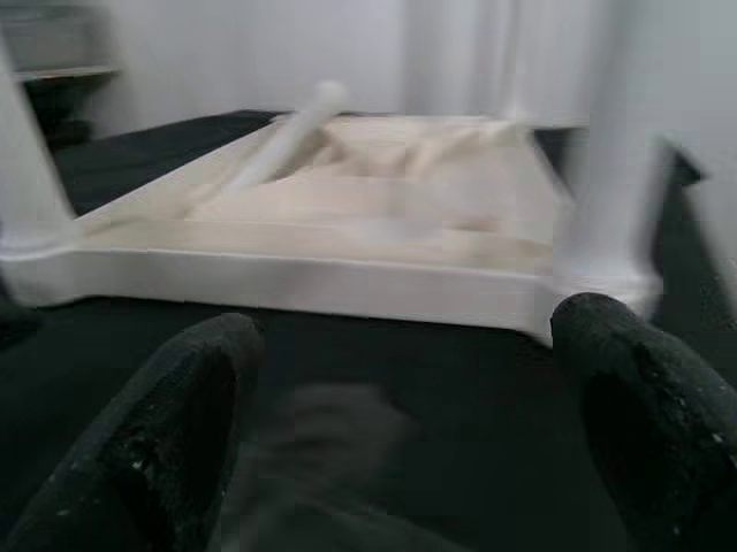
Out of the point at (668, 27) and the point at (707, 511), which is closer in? the point at (707, 511)
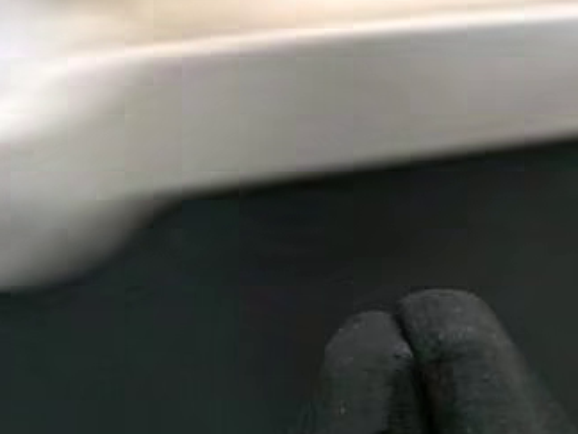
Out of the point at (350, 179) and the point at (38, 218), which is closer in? the point at (38, 218)
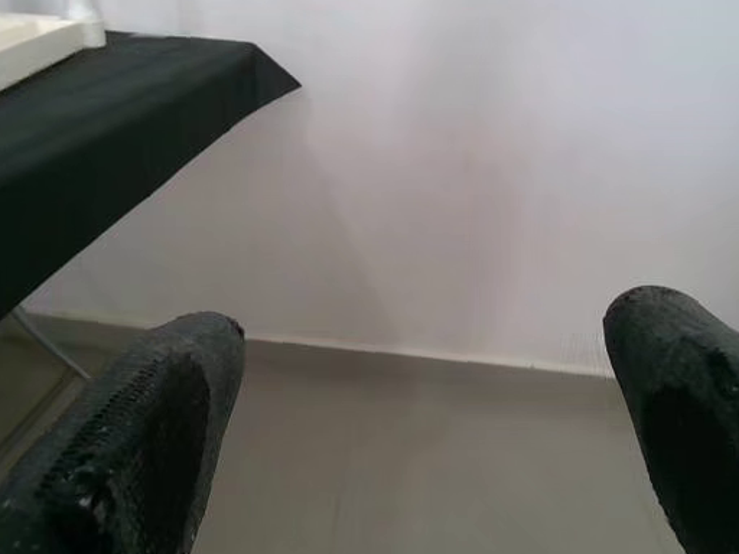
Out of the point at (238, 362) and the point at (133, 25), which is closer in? the point at (238, 362)
